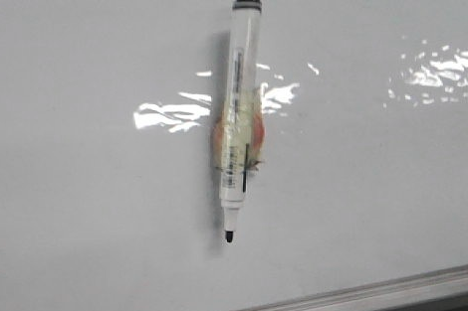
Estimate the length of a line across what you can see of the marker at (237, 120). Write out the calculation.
Real span: about 1.7 cm
Endpoints: (222, 119), (253, 122)
Span in pixels = sqrt((253 - 222)^2 + (122 - 119)^2) = 31 px
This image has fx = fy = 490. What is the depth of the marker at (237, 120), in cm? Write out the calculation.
Distance from the camera = focal length * real span / span in pixels = 490 * 1.7 / 31 = 26.9 cm
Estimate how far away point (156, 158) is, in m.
0.291
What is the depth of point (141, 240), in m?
0.297
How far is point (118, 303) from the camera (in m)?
0.301
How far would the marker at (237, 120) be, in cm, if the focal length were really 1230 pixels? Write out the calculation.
Distance from the camera = focal length * real span / span in pixels = 1230 * 1.7 / 31 = 67.5 cm
